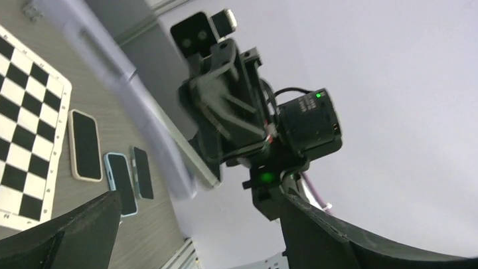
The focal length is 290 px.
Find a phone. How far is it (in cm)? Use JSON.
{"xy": [118, 174], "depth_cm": 68.1}
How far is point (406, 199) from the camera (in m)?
0.762
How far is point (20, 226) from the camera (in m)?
0.431
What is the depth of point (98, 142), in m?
0.664
